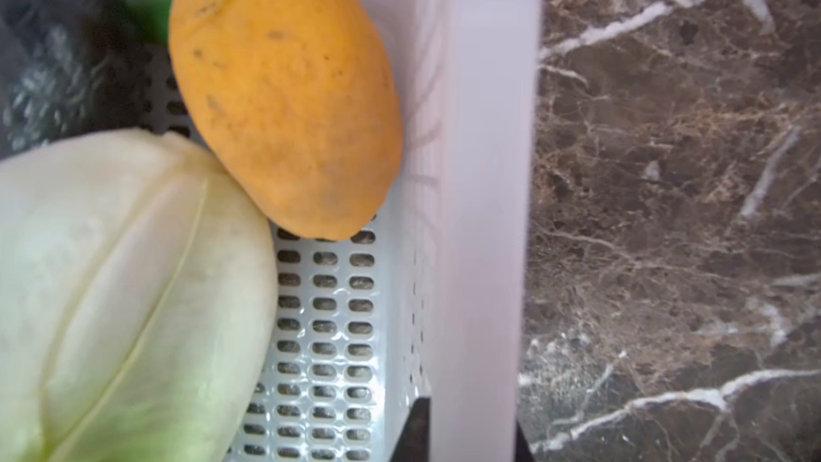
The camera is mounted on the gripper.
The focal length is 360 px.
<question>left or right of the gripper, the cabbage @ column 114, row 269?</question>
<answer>left</answer>
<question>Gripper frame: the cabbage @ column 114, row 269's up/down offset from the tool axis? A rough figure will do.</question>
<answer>4 cm up</answer>
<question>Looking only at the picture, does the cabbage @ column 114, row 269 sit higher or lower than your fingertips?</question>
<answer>higher</answer>
